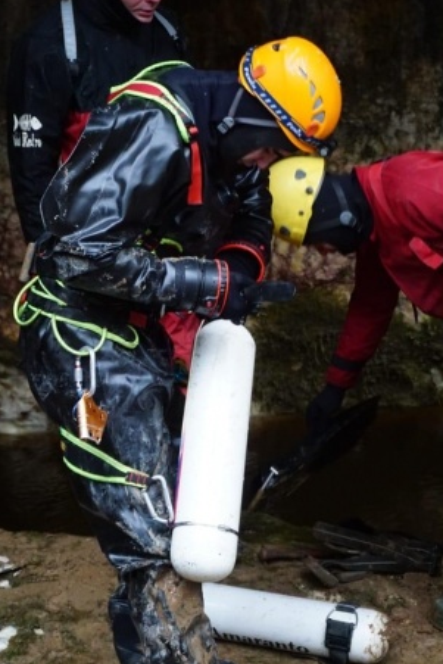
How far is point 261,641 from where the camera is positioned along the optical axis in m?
4.05

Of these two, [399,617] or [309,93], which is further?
[399,617]

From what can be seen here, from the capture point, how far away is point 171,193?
317 centimetres

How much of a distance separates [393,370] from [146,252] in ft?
13.2

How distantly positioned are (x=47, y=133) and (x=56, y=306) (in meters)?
1.20

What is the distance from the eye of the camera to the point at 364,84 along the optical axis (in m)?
7.02

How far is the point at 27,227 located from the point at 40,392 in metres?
1.16

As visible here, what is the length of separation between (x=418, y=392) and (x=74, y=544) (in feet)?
8.99

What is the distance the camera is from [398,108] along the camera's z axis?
7.07 meters

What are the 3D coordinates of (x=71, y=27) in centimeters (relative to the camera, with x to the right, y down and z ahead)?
(-53, -108, 441)

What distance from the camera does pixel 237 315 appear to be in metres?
3.22

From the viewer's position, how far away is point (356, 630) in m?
3.91

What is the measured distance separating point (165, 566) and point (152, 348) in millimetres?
604

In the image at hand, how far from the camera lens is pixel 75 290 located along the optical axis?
10.8 ft

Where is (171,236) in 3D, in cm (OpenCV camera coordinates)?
(-14, -26, 343)

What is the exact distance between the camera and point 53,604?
4435 mm

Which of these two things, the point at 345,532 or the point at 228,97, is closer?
the point at 228,97

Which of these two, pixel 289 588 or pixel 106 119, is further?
pixel 289 588

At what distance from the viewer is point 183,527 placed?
124 inches

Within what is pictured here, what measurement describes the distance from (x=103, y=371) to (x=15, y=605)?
59.7 inches

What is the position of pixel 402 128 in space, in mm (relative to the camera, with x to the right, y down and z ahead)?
(1031, -1157, 7101)
